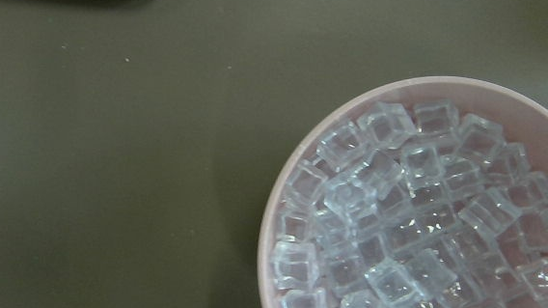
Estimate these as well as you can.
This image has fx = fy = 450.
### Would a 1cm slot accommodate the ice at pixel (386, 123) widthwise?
no

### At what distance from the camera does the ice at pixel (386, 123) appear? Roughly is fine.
~25cm

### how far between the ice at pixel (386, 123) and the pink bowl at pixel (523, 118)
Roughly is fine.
~7cm

